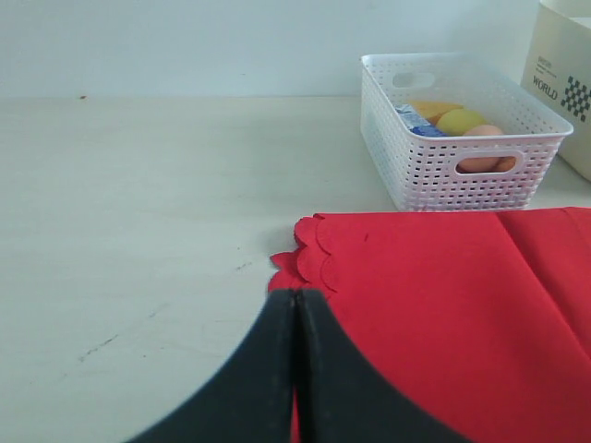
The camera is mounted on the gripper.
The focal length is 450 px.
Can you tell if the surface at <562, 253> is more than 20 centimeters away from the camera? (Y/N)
Y.
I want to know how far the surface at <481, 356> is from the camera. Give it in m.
The surface at <481, 356> sits about 0.302 meters away.
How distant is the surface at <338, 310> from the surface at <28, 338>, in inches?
I get 8.6 inches.
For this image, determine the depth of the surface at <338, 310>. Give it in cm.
Roughly 33.3 centimeters from the viewpoint.
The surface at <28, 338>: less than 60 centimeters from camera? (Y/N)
Y.
